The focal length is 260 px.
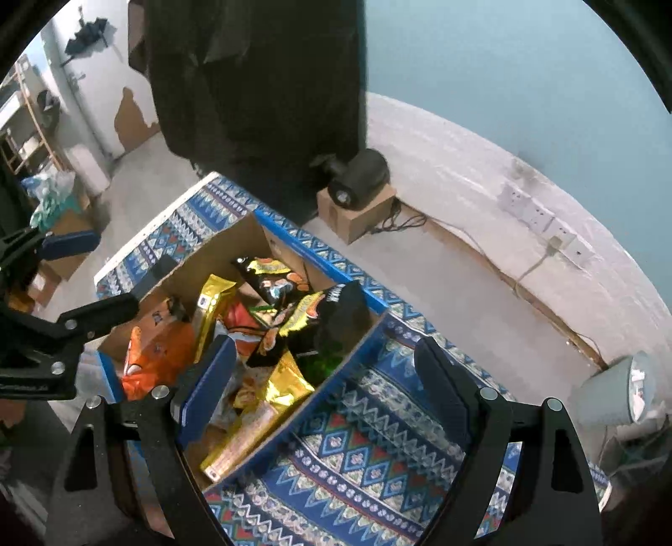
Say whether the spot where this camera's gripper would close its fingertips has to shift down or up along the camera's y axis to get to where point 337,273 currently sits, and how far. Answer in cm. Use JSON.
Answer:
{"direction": "up", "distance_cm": 3.5}

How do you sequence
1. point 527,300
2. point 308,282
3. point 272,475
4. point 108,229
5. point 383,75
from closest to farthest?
point 272,475, point 308,282, point 383,75, point 527,300, point 108,229

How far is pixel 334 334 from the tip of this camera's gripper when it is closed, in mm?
78

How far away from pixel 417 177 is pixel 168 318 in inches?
32.54

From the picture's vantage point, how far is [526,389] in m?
0.566

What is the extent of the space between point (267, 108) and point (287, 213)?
0.376m

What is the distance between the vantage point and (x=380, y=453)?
25.0 cm

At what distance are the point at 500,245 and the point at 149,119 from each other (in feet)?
8.672

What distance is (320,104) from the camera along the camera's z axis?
60.8 centimetres

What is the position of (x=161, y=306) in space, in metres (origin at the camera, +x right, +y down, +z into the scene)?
(-0.187, 0.039, 0.249)

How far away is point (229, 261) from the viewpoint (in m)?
0.354

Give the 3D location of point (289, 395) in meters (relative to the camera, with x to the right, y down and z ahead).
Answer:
(-0.031, 0.106, 0.202)

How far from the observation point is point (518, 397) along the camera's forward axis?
56.0 cm

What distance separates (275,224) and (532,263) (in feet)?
2.576

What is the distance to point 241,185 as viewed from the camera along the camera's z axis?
2.084 ft

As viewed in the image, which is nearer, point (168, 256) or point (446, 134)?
point (168, 256)

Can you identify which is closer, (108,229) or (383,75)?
(383,75)

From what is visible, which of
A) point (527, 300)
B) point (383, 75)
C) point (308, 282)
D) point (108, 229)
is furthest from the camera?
point (108, 229)

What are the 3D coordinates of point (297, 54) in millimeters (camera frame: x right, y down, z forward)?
(-67, -510, 446)

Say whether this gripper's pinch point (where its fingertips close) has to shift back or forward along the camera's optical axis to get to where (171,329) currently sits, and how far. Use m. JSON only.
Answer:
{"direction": "forward", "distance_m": 0.095}

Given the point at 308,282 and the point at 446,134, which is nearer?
the point at 308,282

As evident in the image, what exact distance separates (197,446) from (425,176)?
2.962 feet

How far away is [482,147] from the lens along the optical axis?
0.543 m

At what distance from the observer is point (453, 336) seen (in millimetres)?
696

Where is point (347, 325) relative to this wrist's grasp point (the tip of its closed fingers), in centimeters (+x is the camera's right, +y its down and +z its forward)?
(1.8, 1.0, 9.3)

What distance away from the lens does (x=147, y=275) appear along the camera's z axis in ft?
1.393

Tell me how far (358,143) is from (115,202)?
1.543 meters
